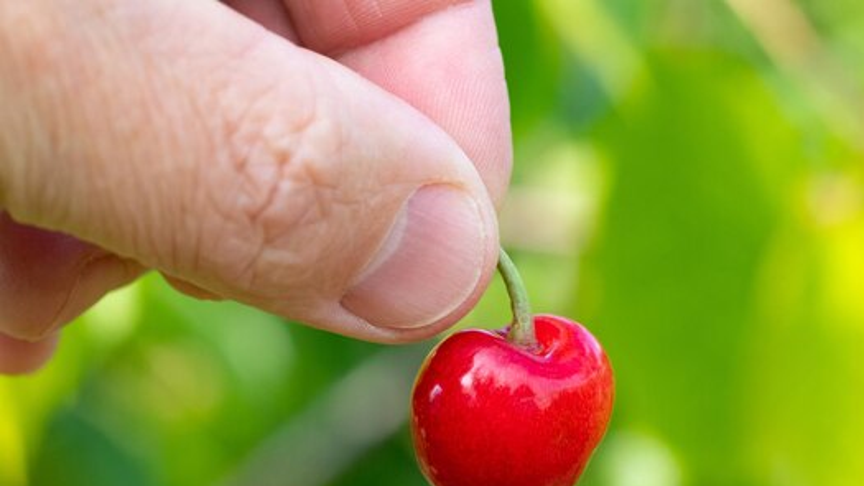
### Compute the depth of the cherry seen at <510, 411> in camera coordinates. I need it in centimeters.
~25.4 cm

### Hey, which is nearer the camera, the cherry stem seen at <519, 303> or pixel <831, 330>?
the cherry stem seen at <519, 303>

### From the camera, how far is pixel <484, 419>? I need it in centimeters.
~25.4 cm

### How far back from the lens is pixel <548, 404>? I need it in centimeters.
~25.5 cm

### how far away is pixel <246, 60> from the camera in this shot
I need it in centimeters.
~23.6 cm

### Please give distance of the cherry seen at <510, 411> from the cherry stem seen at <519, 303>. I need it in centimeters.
~1.2 cm

